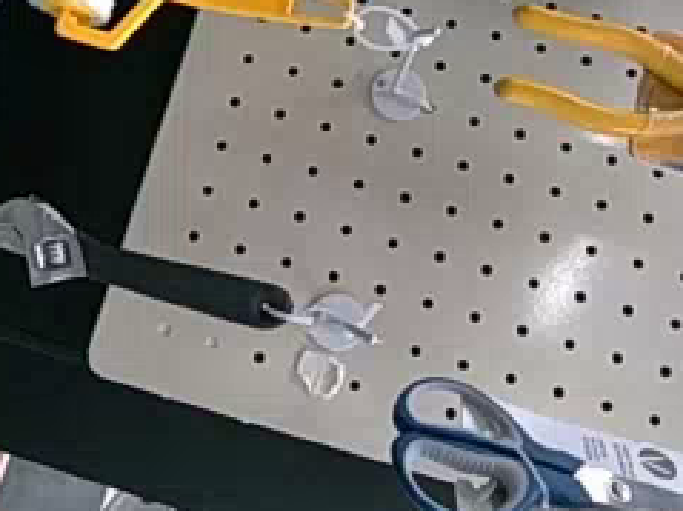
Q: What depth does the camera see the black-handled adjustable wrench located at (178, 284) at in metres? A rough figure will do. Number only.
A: 0.28
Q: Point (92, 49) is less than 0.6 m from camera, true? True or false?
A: True.
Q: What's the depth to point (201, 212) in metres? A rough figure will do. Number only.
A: 0.37
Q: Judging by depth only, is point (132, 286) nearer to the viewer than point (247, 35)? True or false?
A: True.
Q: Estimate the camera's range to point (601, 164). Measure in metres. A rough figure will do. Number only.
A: 0.40
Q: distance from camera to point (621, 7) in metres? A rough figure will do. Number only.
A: 0.41
